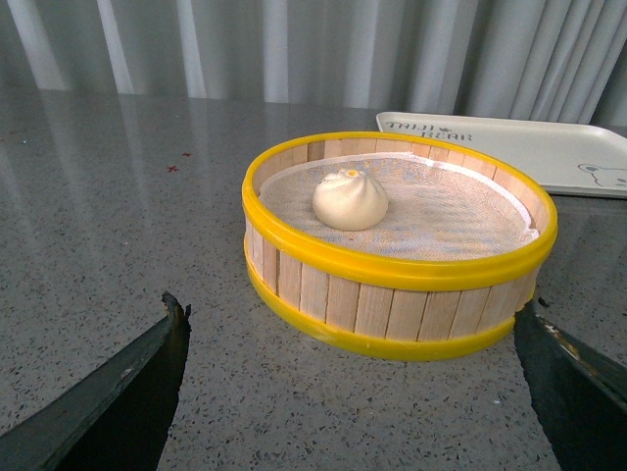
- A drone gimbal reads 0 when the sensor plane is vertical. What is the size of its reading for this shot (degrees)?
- Around 32 deg
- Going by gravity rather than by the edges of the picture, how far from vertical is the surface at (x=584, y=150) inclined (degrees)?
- Around 89 deg
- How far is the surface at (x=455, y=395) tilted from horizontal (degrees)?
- Around 0 deg
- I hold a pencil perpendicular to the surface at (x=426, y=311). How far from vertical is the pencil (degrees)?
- Around 89 deg
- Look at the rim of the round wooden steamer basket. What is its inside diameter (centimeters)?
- Around 21.1 cm
